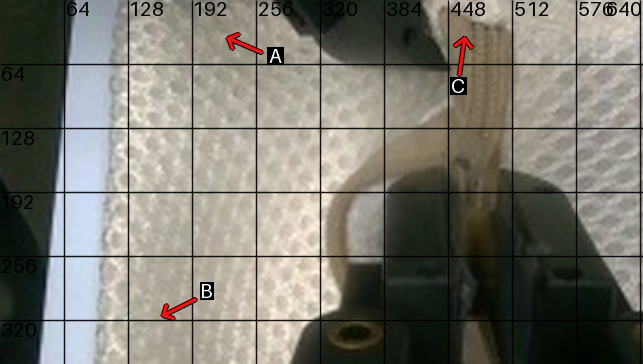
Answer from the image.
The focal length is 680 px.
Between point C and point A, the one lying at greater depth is point A.
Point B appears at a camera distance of 13.2 centimeters.
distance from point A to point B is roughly 5.6 centimeters
